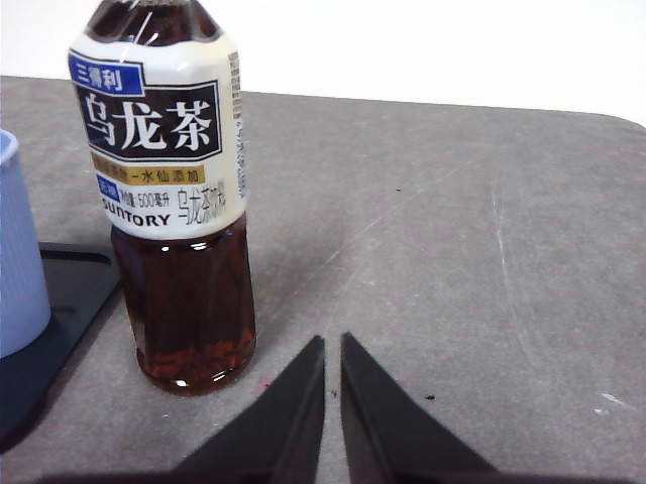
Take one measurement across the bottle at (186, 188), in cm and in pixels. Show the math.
Actual span ≈ 5.8 cm
Endpoints: (104, 208), (244, 175)
Apparent span = √((244 - 104)² + (208 - 175)²) = 144 px
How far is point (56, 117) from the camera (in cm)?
55.2
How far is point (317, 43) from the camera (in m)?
0.644
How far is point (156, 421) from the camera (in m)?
0.228
